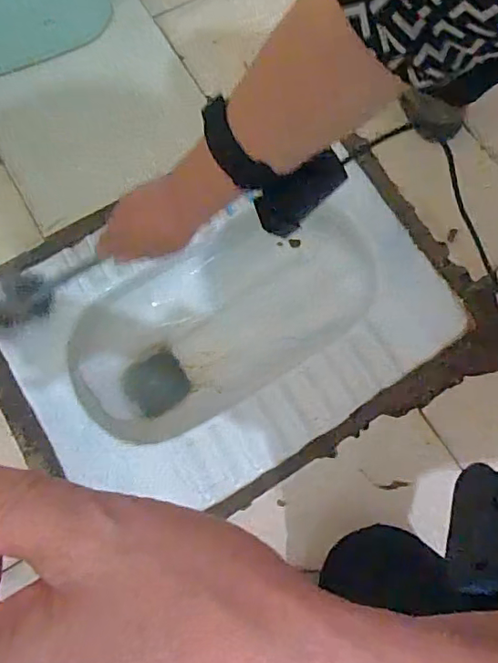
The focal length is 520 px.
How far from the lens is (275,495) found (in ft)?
2.049

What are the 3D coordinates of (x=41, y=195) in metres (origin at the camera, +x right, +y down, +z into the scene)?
(-0.289, -0.189, 0.723)

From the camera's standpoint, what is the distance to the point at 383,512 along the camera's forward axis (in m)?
0.618

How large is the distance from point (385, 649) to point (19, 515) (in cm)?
8.6

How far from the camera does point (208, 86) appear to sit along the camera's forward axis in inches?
30.16

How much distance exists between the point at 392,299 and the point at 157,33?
1.790ft

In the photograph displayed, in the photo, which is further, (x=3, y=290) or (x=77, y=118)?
(x=77, y=118)

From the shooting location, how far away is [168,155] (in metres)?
0.795

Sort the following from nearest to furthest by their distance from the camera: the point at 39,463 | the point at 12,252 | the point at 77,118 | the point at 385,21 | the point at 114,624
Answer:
the point at 114,624, the point at 385,21, the point at 39,463, the point at 12,252, the point at 77,118

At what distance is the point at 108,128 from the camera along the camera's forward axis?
779mm

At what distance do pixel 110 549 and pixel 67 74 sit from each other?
2.705 feet

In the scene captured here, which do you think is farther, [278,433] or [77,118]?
[77,118]

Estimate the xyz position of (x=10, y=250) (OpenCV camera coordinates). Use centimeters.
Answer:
(-31.9, -10.9, 69.8)

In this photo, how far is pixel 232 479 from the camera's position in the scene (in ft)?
2.086

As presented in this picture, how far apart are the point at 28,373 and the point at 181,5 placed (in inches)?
23.84

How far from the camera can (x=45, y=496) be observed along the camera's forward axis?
4.91 inches

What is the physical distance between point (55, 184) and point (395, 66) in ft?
1.934

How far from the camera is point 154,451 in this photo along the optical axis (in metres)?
0.645

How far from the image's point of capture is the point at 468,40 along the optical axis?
240 mm

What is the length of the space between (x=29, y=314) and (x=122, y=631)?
62.9 cm

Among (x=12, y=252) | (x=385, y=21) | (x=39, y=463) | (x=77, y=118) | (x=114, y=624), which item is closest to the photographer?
(x=114, y=624)

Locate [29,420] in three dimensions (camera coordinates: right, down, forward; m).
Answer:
(-0.271, 0.110, 0.650)
